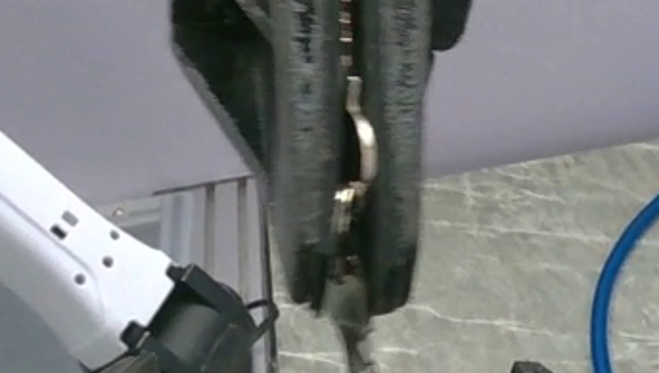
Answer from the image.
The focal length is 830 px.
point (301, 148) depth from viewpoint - 11 cm
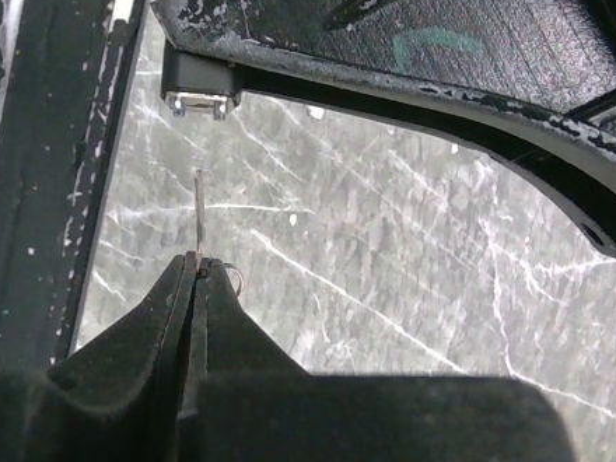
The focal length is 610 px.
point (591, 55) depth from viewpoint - 12 cm
